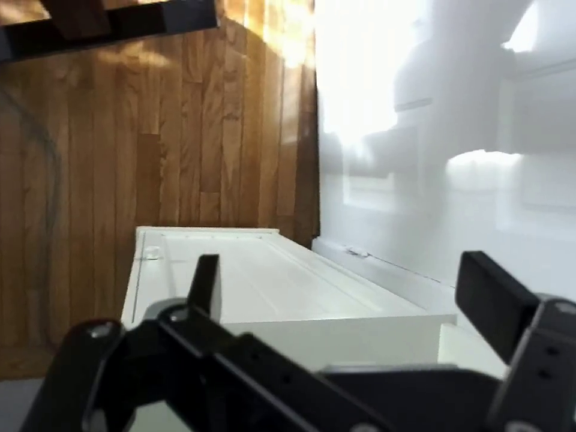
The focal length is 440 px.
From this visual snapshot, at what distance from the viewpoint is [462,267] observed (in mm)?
163

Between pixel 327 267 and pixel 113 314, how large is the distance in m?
0.75

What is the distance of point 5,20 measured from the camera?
108.0 cm

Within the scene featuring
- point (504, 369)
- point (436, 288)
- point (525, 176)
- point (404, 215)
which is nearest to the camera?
point (504, 369)

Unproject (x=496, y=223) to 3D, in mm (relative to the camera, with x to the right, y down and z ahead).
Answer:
(300, 11, 661)

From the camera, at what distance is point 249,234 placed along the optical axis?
3.715 feet

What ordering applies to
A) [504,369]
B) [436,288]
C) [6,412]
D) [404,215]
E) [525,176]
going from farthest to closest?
[6,412] → [404,215] → [436,288] → [525,176] → [504,369]

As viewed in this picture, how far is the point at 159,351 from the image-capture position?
10.8cm

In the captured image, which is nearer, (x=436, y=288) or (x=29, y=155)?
(x=436, y=288)

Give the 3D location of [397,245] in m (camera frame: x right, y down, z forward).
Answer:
(0.222, 0.061, 0.919)

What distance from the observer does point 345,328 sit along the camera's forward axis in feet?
1.58

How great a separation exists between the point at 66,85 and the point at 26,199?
0.33m

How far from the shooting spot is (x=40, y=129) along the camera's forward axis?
3.718ft

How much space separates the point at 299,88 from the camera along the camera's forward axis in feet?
4.37

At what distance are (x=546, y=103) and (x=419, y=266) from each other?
1.211ft

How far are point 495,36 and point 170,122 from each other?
866 mm

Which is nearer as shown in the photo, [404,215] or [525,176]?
[525,176]

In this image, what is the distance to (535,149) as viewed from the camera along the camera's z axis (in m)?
0.59

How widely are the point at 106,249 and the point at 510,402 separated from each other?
49.52 inches

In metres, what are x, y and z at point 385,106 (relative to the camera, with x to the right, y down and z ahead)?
(0.202, -0.229, 0.938)

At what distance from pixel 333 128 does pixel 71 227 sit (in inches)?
30.29

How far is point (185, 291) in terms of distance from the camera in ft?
1.93
